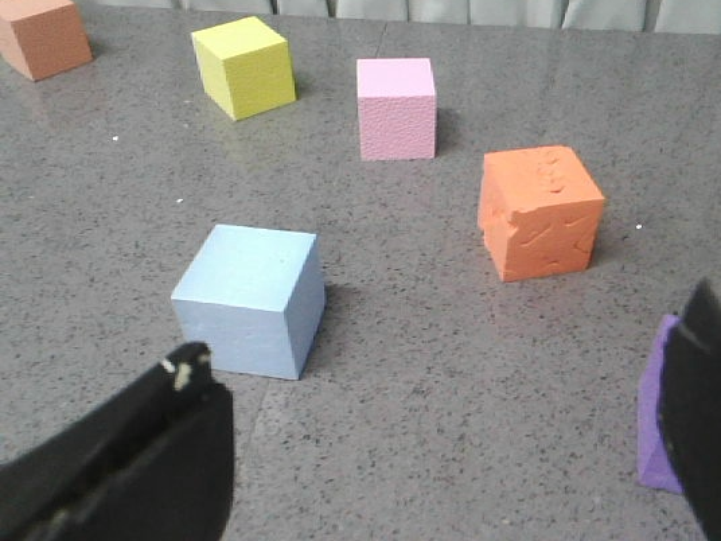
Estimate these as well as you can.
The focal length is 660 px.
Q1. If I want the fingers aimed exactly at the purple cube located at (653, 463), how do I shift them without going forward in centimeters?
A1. right 10.2 / down 15.3

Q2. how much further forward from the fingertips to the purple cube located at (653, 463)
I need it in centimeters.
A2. 15.3

